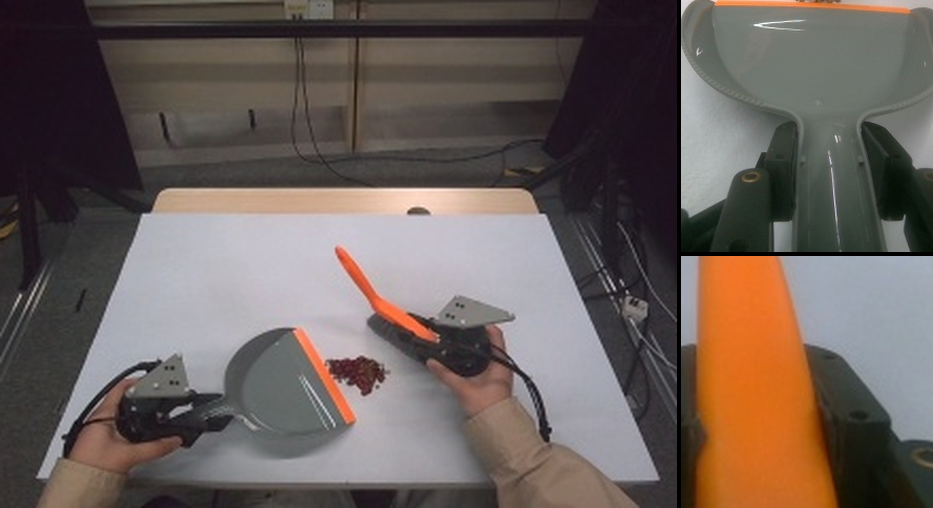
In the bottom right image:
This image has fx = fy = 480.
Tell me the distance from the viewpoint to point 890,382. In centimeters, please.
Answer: About 19.9 centimeters
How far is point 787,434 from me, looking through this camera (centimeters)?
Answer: About 8.1 centimeters
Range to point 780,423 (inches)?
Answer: About 3.2 inches
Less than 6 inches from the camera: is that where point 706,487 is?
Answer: Yes
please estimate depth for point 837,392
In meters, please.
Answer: About 0.087 meters
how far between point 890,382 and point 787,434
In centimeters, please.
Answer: About 12.4 centimeters
